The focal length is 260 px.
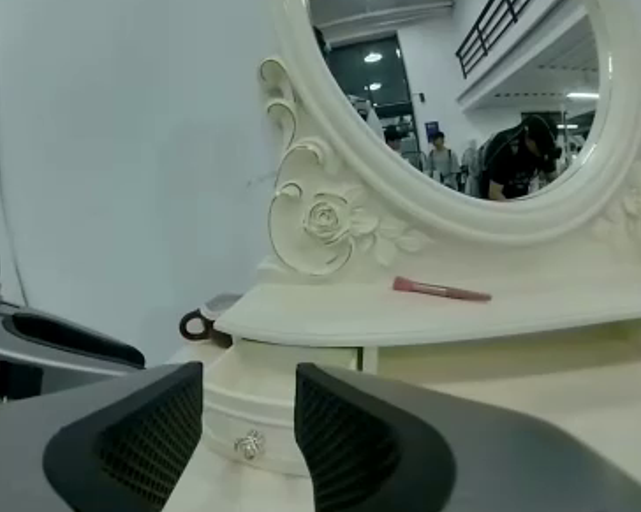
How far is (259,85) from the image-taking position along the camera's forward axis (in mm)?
329

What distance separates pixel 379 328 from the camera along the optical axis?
26.6 cm

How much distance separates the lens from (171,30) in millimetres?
339

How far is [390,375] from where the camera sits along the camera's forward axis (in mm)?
326

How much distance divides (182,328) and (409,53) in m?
4.550

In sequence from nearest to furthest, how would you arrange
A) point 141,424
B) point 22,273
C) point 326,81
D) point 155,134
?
1. point 141,424
2. point 326,81
3. point 155,134
4. point 22,273

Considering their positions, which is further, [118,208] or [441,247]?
[118,208]

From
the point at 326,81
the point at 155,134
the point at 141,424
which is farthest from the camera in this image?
the point at 155,134

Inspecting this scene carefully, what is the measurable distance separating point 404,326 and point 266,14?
1.408 feet

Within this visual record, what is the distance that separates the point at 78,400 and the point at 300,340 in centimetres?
21.8

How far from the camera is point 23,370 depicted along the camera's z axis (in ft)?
0.219

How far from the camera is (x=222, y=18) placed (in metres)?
0.325

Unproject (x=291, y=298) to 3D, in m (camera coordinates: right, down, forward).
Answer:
(-0.038, 0.057, 0.356)

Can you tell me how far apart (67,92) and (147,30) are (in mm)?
312

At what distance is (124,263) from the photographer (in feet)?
1.633

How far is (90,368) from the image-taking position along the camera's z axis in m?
0.094

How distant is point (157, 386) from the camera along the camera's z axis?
76 millimetres

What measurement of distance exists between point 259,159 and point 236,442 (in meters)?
0.366

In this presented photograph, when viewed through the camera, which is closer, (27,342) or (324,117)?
(27,342)

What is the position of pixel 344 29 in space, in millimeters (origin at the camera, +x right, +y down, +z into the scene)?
(551, -3400, 3339)

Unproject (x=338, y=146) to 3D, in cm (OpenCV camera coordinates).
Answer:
(2.7, -13.5, 32.2)

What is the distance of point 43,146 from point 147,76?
47.7cm
